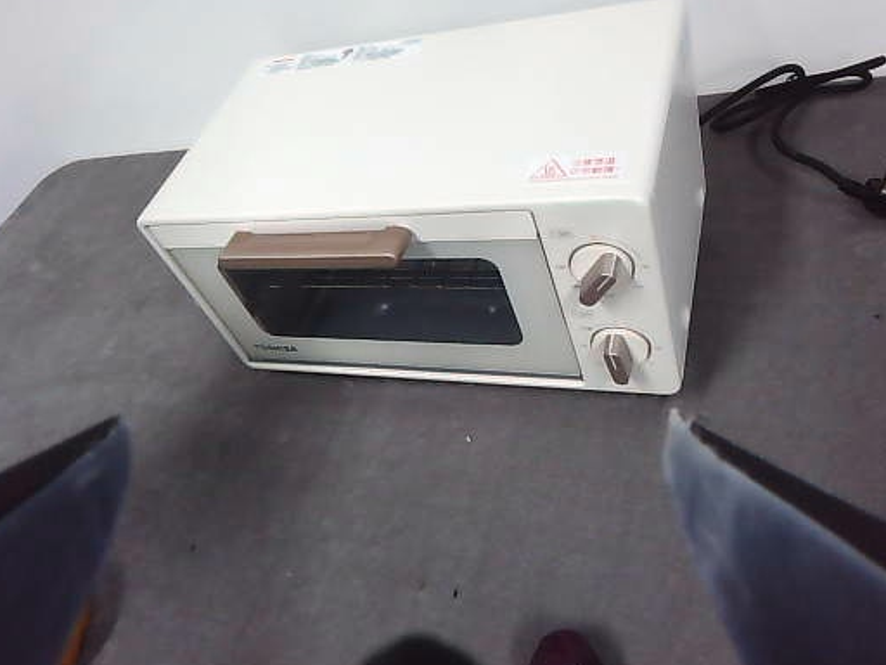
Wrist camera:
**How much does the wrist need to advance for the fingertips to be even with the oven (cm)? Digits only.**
35

